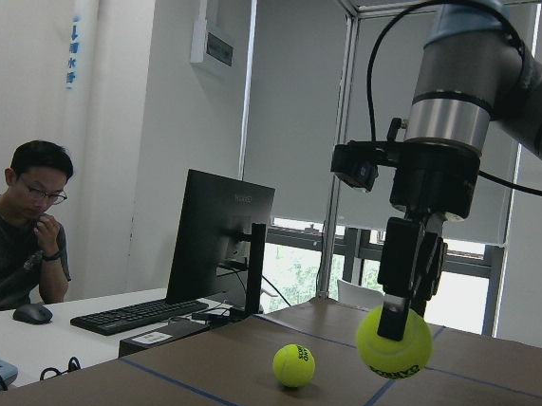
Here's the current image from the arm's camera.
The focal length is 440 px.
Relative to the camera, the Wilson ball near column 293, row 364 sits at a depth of 27.3 inches.
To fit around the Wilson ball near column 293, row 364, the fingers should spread 2.6 inches.
